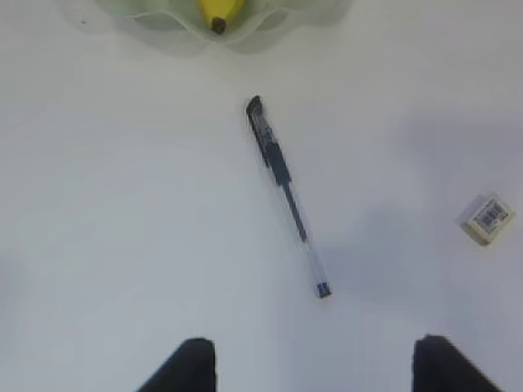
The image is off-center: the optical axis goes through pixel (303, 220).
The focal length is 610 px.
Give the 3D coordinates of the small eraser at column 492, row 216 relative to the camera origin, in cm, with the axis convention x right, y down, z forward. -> (13.2, -0.3, 43.0)
